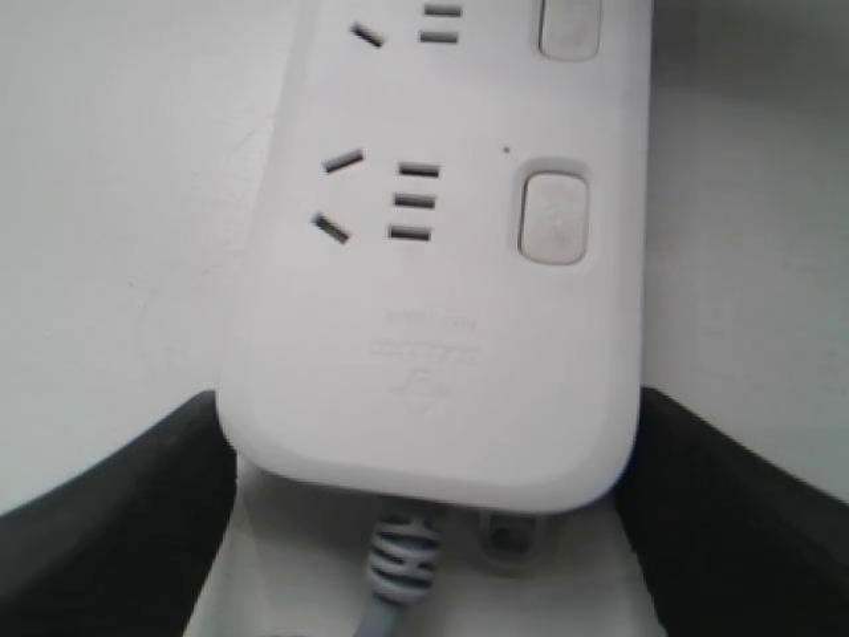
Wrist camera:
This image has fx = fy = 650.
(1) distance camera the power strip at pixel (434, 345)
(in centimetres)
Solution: ~10.0 cm
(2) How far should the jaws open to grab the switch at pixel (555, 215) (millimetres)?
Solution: ~11 mm
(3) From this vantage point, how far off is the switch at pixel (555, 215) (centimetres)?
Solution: ~10.8 cm
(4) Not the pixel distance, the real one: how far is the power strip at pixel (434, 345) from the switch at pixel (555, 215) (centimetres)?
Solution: ~3.0 cm
